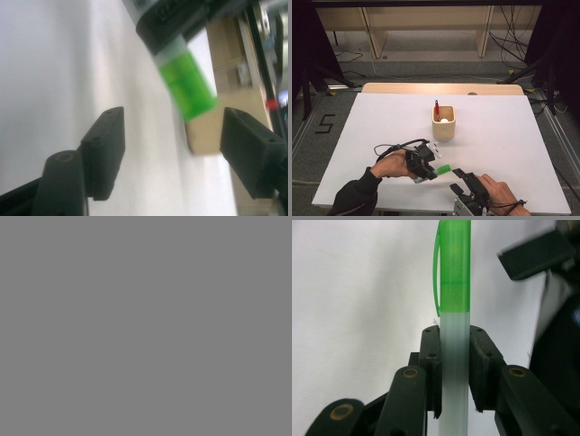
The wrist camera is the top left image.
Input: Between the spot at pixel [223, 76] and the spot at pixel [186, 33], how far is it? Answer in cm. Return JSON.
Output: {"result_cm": 161.8}
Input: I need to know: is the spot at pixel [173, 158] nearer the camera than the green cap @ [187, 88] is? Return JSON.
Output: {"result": false}
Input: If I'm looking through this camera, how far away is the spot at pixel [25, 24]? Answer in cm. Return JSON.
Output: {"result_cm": 12.6}
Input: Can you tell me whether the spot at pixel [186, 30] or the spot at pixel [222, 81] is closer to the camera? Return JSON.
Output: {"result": "spot at pixel [186, 30]"}
